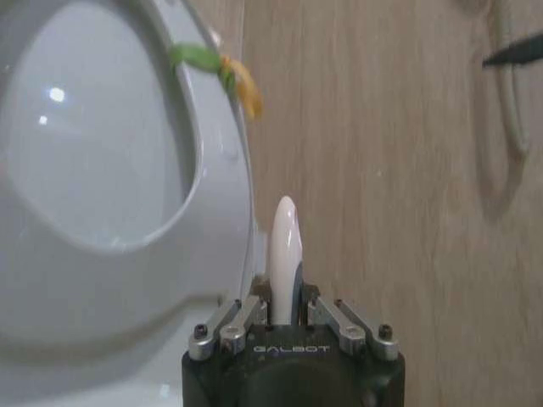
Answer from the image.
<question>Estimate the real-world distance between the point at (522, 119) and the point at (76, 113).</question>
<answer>~25.5 inches.</answer>
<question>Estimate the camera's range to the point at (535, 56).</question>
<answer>~11.9 inches.</answer>
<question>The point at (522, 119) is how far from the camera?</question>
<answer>~17.2 inches.</answer>
